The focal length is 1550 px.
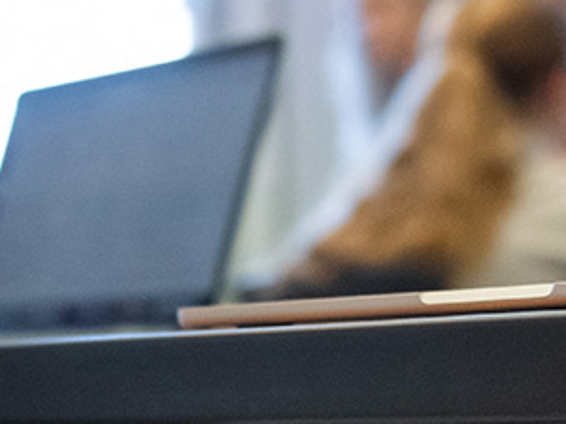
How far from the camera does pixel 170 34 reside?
504cm

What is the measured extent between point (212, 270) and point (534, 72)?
1.18 metres

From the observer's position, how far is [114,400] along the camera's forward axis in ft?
1.79

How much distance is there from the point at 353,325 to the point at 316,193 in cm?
463

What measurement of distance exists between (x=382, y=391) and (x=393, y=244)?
179cm

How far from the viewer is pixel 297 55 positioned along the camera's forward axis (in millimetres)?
5109

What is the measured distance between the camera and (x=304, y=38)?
5089mm

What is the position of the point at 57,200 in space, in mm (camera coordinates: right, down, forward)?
(-210, -10, 1439)

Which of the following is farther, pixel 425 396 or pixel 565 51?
pixel 565 51

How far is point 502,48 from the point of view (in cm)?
236

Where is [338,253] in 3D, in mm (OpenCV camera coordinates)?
(82, 62, 2296)

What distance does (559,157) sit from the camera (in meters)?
2.52

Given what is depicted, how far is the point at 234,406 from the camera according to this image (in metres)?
0.52

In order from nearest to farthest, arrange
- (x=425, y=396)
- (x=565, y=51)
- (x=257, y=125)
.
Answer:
1. (x=425, y=396)
2. (x=257, y=125)
3. (x=565, y=51)

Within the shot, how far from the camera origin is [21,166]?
150 centimetres

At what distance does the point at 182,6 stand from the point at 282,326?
15.2ft

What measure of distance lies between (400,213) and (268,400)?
1802 millimetres

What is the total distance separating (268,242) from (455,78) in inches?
113

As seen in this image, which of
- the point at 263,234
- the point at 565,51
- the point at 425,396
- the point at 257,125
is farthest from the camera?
the point at 263,234

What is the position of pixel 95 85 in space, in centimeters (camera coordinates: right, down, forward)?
(-18, -12, 147)

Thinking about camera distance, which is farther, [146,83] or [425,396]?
[146,83]

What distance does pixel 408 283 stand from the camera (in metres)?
2.12
